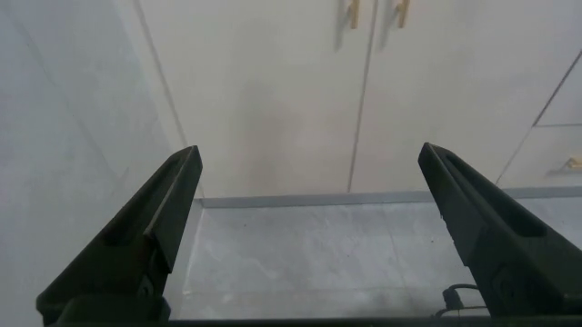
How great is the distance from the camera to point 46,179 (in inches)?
13.14

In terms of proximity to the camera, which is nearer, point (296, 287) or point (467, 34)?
point (467, 34)

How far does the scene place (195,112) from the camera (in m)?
0.601

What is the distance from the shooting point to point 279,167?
713 mm

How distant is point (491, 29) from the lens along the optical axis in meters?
0.517

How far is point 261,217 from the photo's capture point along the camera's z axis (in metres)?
0.848

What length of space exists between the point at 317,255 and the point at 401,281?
0.681ft

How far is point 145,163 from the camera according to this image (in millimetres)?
543

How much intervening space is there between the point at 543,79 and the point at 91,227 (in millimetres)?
840

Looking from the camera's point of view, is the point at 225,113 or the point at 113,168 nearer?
the point at 113,168

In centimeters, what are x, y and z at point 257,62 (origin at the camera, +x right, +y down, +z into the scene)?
(-5.8, -18.8, 53.7)

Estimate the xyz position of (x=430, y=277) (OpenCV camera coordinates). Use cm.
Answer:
(33.9, 26.7, 71.2)

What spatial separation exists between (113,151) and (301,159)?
38.7 centimetres

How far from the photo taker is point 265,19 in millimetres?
489

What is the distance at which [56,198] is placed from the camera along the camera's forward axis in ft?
1.143

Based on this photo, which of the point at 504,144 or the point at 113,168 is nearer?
the point at 113,168

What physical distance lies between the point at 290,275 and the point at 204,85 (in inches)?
18.74

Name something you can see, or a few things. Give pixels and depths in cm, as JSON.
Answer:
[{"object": "double cabinet doors", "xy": [365, 91], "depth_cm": 58.9}]
